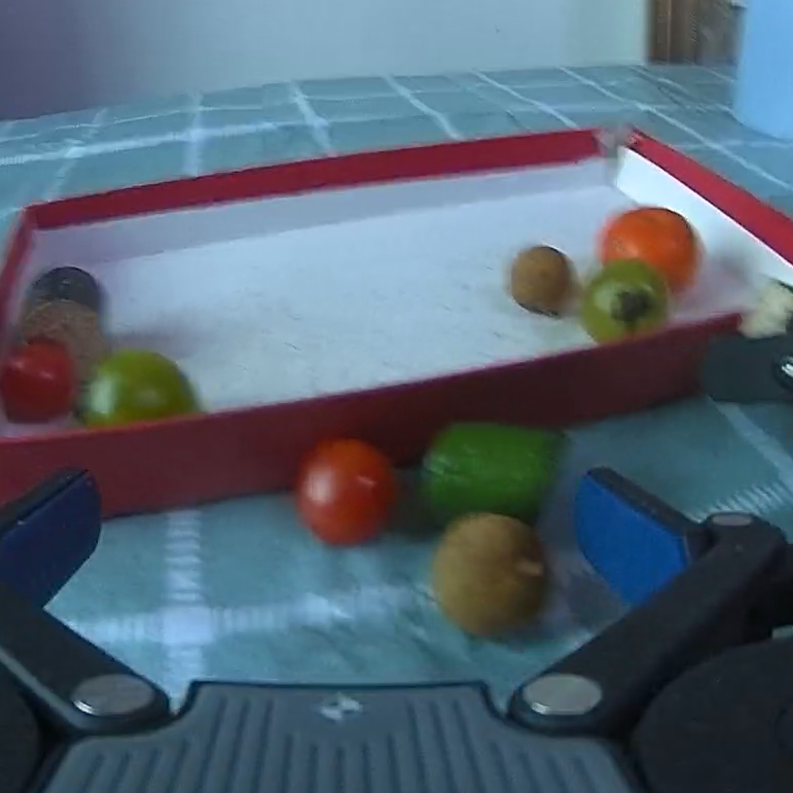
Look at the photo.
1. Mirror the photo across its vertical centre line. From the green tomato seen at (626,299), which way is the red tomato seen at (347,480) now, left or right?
Right.
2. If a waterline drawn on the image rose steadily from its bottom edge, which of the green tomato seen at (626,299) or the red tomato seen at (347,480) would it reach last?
The green tomato.
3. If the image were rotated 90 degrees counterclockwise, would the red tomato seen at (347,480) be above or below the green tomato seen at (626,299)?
Below.
